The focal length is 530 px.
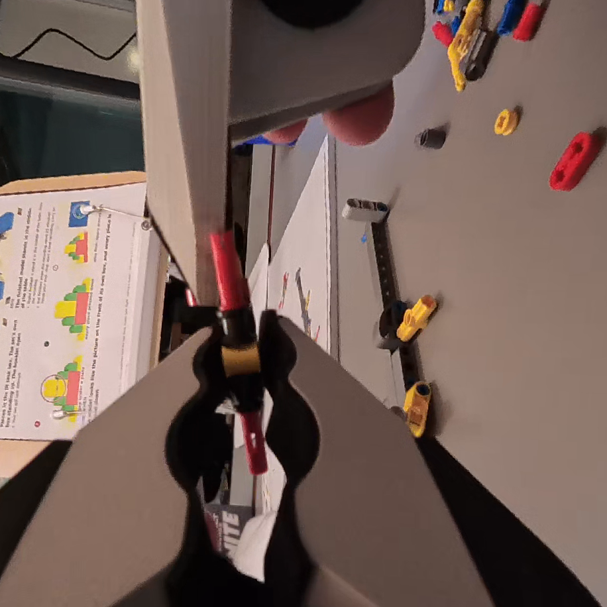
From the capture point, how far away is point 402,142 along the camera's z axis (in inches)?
11.56

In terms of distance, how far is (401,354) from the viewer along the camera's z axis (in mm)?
238

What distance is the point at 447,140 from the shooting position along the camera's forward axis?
0.246m

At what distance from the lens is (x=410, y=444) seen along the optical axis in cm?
9.5

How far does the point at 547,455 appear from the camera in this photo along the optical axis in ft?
0.503

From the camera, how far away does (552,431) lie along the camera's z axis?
15.4 centimetres
